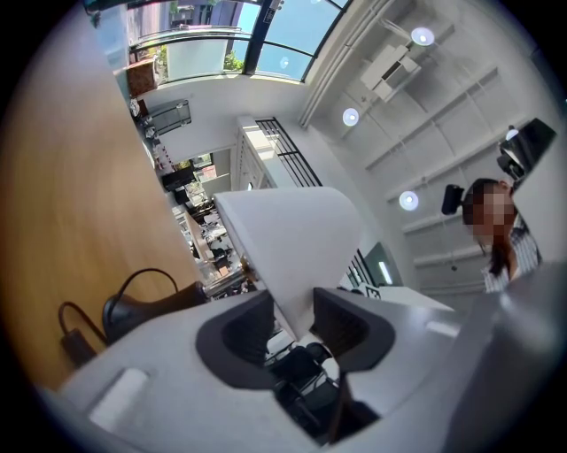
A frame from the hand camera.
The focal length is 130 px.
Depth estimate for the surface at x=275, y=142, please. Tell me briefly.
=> Approximately 11.0 feet.
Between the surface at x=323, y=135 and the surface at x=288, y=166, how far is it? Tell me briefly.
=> Just about 6.4 feet.
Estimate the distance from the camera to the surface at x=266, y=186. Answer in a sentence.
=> Its depth is about 11.8 feet.
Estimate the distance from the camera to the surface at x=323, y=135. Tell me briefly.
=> Roughly 12.6 feet.
